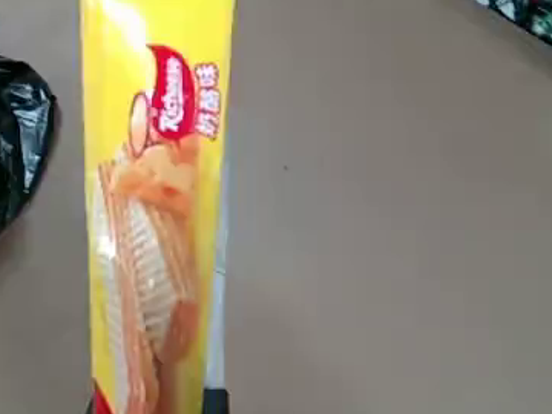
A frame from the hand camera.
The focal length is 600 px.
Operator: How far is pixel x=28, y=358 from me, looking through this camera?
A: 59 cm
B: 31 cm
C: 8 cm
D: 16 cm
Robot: A
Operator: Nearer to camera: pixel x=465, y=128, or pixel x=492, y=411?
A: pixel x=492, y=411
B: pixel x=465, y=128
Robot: A
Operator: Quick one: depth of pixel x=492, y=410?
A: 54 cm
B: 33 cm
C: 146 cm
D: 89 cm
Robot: A
